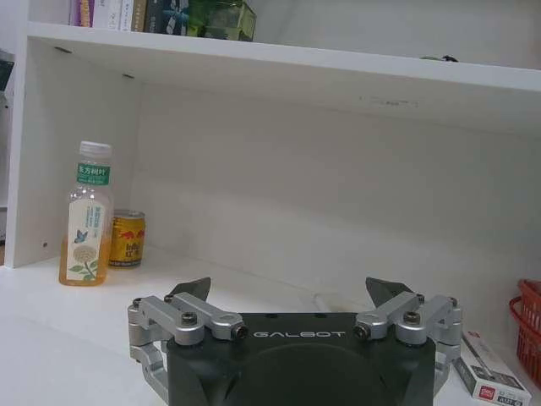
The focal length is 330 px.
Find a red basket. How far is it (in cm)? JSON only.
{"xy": [528, 350], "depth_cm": 45.0}
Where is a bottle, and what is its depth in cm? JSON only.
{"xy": [87, 240], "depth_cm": 45.8}
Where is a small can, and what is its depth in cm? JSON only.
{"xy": [128, 222], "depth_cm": 53.7}
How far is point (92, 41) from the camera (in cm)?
40.9
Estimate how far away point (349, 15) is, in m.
0.545
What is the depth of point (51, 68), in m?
0.475
